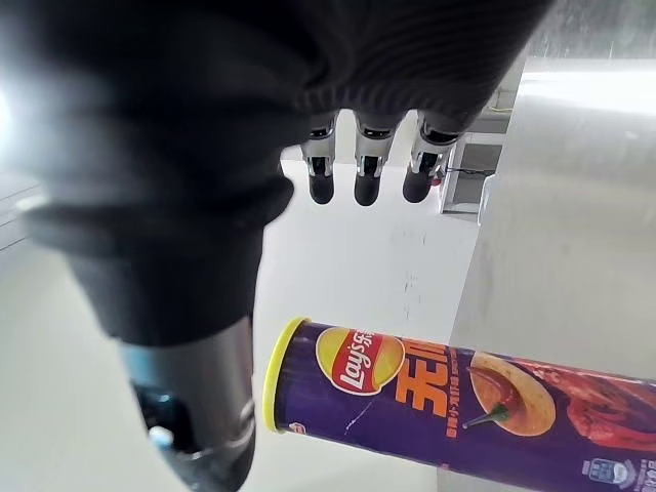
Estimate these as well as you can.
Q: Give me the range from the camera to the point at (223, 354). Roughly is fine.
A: It's roughly 7 centimeters from the lens.
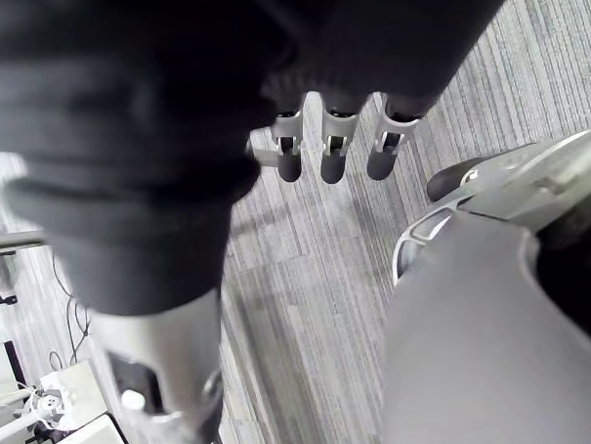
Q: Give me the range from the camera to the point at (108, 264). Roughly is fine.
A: It's roughly 6 centimeters from the lens.
